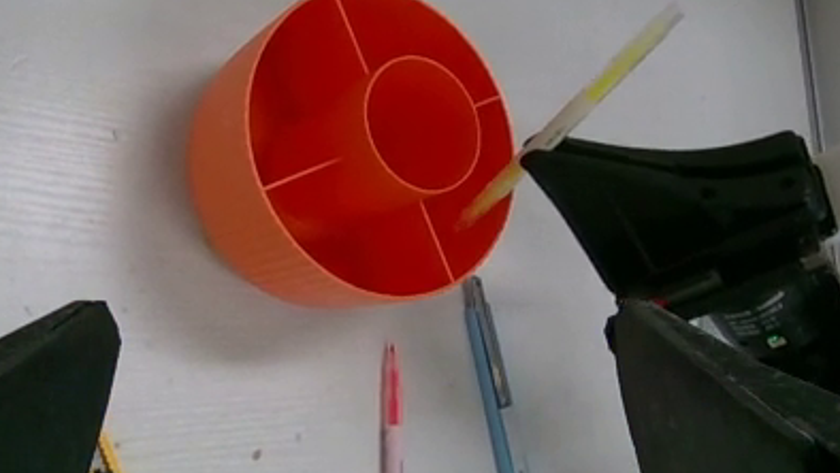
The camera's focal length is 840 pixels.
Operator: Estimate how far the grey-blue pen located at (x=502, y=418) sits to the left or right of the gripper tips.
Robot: Right: 0.070m
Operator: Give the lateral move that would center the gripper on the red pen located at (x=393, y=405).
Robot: Right: 0.005m
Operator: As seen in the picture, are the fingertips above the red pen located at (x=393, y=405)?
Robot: Yes
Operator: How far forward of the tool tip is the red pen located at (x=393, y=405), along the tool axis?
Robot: 0.135m
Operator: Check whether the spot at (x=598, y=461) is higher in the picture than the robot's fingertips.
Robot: No
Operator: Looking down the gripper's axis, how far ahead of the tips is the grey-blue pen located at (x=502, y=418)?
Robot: 0.146m
